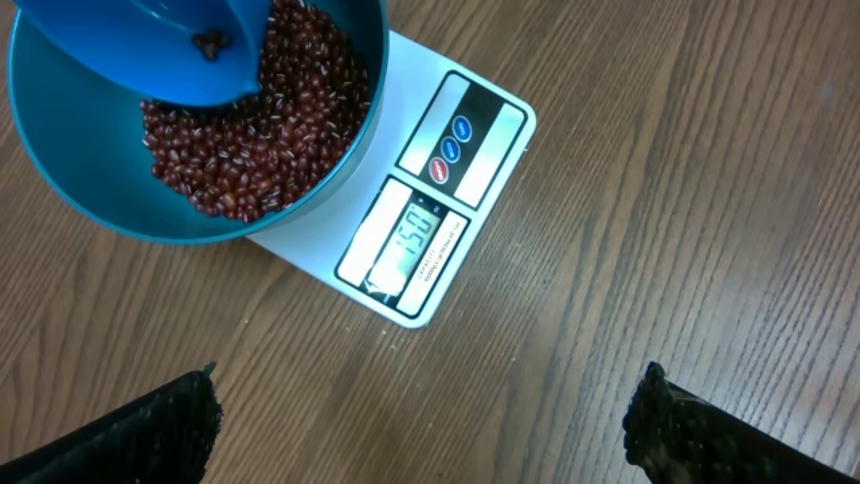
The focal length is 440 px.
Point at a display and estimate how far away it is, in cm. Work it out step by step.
Pixel: (410, 237)
Edge pixels: (381, 291), (425, 209)
Size in the image = √((425 - 381)² + (291 - 209)²) = 93 px
Actual size ≈ 5.4 cm
Distance from the camera = focal length × actual size / size in the image = 440 × 5.4 / 93 = 25.5 cm
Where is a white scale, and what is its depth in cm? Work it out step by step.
Pixel: (380, 241)
Edge pixels: (335, 287), (461, 67)
Size in the image = √((461 - 335)² + (287 - 67)²) = 254 px
Actual size ≈ 15.1 cm
Distance from the camera = focal length × actual size / size in the image = 440 × 15.1 / 254 = 26.2 cm
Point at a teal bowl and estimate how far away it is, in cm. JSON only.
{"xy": [78, 118], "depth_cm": 20.7}
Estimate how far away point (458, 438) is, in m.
0.26
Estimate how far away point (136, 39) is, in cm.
20.2
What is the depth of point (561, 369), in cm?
25.6
